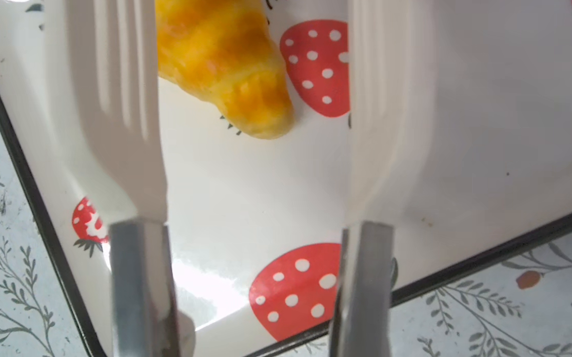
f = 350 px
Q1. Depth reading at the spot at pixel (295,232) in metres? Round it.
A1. 0.19 m

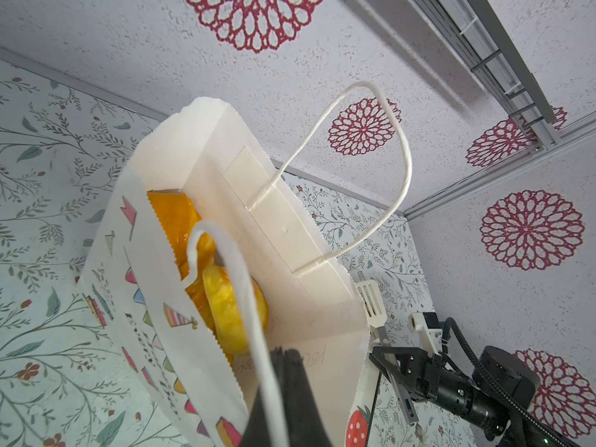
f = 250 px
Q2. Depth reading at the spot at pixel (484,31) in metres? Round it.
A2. 0.35 m

